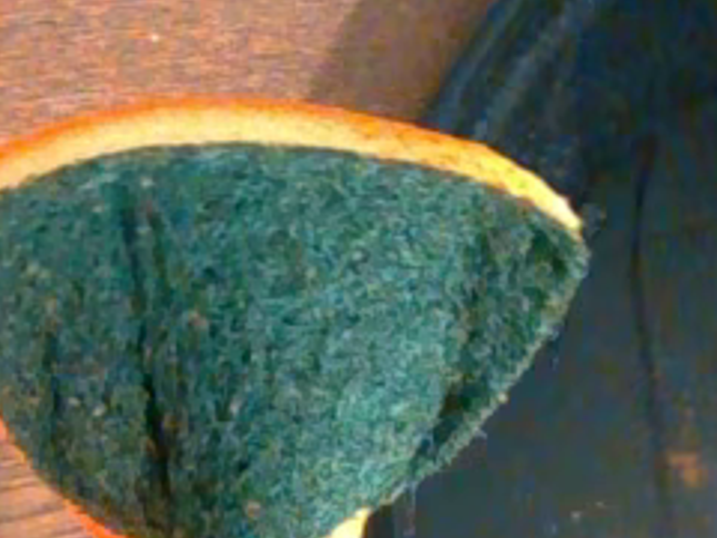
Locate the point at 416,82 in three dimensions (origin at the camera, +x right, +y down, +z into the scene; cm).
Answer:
(1.4, -4.7, 24.4)

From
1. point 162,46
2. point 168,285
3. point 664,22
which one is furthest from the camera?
point 664,22

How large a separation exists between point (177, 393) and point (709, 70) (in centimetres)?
21.6

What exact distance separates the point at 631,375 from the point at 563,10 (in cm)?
9.1

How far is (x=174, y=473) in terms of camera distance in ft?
0.25

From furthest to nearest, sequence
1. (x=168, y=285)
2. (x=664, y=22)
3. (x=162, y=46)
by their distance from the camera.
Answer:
(x=664, y=22), (x=162, y=46), (x=168, y=285)

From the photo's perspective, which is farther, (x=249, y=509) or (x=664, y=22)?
(x=664, y=22)

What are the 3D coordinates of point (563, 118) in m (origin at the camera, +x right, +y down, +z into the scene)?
(0.050, -0.038, 0.247)

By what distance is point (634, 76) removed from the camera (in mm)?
251

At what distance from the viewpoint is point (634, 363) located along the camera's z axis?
9.84 inches

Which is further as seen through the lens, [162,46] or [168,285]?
[162,46]

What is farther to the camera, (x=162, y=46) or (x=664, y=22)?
(x=664, y=22)

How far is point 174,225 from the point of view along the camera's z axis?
0.240ft

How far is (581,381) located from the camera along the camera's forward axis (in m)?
0.25

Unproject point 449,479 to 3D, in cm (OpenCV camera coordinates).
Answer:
(2.1, 5.1, 24.0)

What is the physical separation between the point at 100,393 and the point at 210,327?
1.0 cm

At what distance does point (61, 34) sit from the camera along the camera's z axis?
8.96 inches

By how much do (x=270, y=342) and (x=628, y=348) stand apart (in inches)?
7.46

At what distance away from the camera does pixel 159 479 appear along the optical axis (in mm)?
76

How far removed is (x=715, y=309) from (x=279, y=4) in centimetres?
13.3

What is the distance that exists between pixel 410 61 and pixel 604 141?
0.05 meters

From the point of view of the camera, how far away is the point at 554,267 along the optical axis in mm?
82

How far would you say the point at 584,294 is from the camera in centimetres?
24.8
